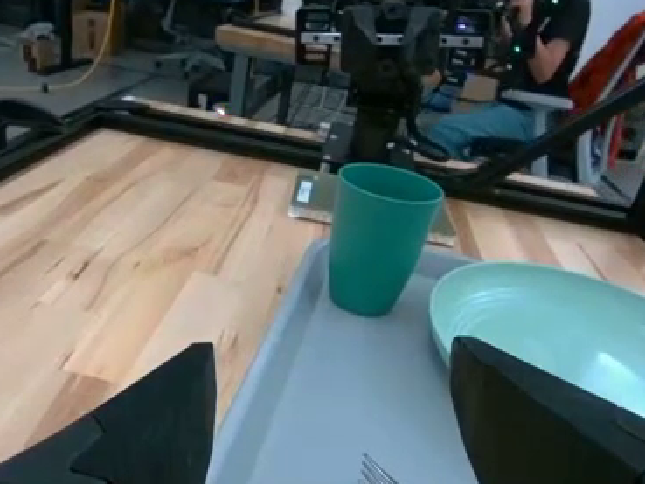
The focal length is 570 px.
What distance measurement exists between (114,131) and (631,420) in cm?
76.8

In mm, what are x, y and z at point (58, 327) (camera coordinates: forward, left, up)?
(361, 176, -57)

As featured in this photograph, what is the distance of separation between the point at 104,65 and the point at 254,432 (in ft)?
16.074

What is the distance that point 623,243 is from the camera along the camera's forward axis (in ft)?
2.391

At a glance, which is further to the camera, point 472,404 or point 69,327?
point 69,327

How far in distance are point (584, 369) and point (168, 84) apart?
4059 mm

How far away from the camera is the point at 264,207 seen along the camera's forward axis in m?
0.614

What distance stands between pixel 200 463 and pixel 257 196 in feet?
1.829

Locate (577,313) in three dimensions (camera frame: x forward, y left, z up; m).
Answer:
(0.507, -0.221, -0.063)

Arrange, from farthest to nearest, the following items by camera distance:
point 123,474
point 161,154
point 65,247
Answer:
point 161,154
point 65,247
point 123,474

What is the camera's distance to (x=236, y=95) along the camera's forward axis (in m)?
2.126

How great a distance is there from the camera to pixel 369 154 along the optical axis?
2.358ft

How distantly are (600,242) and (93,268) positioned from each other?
59.1 centimetres

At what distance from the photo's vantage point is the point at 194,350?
0.325 ft

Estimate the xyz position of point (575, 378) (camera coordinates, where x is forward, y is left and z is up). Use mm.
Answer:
(428, -186, -101)

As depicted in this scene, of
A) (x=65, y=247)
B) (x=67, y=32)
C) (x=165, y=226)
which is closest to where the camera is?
(x=65, y=247)

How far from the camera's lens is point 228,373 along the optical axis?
1.168 ft

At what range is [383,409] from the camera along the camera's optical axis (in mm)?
353

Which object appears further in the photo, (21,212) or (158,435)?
(21,212)

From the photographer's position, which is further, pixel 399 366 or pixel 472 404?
pixel 399 366

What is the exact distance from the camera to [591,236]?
725 millimetres

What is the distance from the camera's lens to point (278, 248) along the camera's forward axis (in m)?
0.528

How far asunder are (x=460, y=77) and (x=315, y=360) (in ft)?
1.103
